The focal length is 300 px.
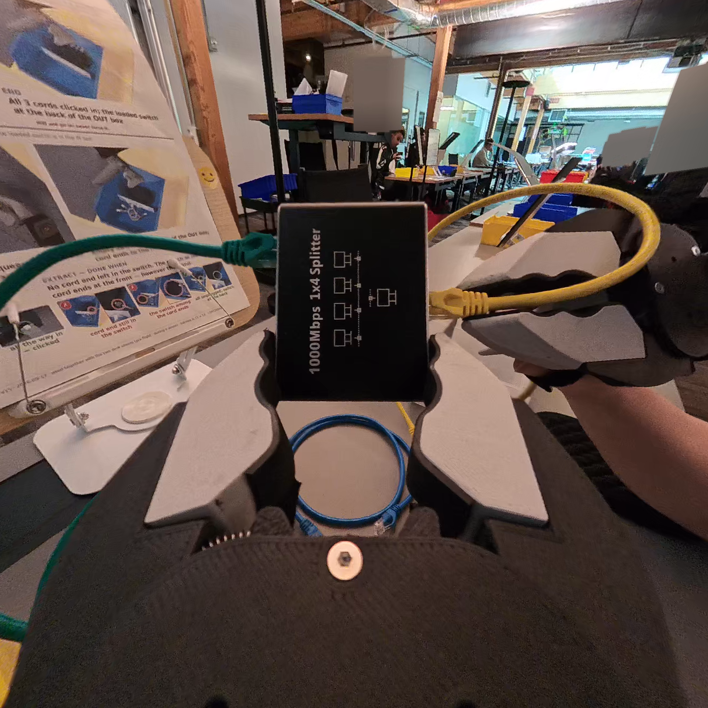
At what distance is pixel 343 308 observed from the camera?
0.122 m

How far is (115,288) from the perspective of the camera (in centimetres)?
30.2

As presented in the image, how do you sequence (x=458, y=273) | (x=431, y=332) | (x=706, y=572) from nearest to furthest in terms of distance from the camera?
1. (x=706, y=572)
2. (x=431, y=332)
3. (x=458, y=273)

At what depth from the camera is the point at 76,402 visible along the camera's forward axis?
572 millimetres

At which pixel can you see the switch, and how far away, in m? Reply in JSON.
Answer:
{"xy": [350, 302], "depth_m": 0.122}

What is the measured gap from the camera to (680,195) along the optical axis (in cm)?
141.6

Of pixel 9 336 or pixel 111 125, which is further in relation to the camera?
pixel 111 125

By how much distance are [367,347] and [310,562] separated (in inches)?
3.20

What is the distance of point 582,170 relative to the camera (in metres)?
3.674

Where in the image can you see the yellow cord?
(467, 305)

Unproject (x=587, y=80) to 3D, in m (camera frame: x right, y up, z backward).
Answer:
(3.872, 4.532, -4.923)

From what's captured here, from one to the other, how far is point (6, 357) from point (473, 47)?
23.748 feet

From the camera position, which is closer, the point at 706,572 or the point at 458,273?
the point at 706,572

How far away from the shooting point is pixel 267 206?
220.1cm

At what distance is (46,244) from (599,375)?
0.419 metres

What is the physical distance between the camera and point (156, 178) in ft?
1.069

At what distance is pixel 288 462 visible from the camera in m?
0.084

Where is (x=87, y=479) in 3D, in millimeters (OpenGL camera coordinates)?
(-306, -144, -341)

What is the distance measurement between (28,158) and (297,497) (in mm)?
397
